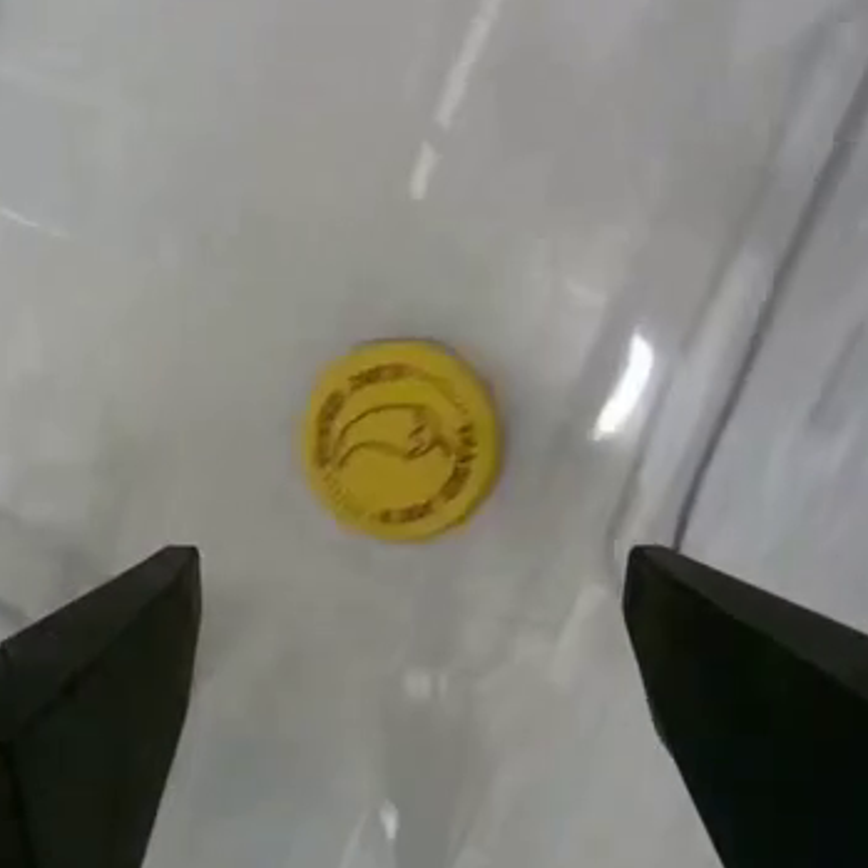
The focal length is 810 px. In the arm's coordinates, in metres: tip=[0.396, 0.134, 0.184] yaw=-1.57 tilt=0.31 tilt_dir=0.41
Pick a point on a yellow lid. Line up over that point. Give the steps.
Yellow lid: pixel (399, 431)
Spot straight below the gripper: (429, 499)
Error right in the image ≈ -0.007 m
Error up in the image ≈ 0.016 m
Image right, in the arm's axes = (cos(yaw), sin(yaw)) = (cos(-1.57), sin(-1.57)) = (0.001, -1.000)
Image up, in the arm's axes = (-sin(yaw), cos(yaw)) = (1.000, 0.001)
Move = error right · image right + error up · image up = -0.007 · (0.001, -1.000) + 0.016 · (1.000, 0.001) = (0.016, 0.007) m
Goal = tip + move = (0.396, 0.134) + (0.016, 0.007) = (0.412, 0.141) m
Length of the move = √(0.016² + 0.007²) = 0.017 m
Already lined up (within 0.02 m)? 0.017 < 0.02, so yes
